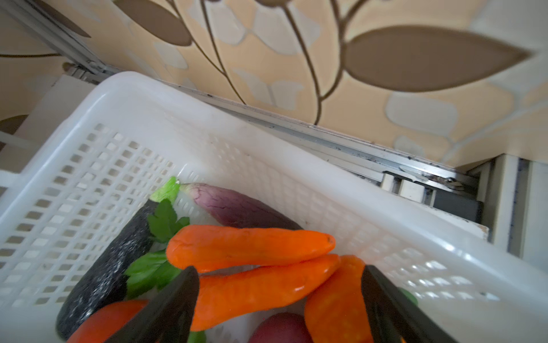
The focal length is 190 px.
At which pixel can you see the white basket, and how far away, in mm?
(177, 98), 139 mm

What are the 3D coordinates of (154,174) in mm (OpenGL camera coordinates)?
(-143, -8, -216)

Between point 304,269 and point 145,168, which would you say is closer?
point 304,269

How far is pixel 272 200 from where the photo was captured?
0.538 ft

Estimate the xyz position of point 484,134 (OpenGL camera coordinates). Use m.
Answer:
(0.181, 0.027, -0.171)

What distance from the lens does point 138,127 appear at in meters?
0.188

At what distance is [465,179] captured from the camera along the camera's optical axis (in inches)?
8.43

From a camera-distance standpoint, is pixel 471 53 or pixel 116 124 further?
pixel 116 124

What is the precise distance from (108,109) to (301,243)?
0.633 ft

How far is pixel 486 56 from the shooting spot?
122mm

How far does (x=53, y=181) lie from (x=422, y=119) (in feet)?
1.089

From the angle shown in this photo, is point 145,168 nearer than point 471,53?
No

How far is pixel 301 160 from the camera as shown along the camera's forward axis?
0.105m

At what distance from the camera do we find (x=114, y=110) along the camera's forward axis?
0.169m

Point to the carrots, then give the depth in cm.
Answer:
(252,246), 12.5 cm

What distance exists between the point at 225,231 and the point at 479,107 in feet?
0.705

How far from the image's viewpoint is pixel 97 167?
0.581ft

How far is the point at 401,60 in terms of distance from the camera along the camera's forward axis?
148mm

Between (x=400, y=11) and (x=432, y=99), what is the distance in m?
0.080
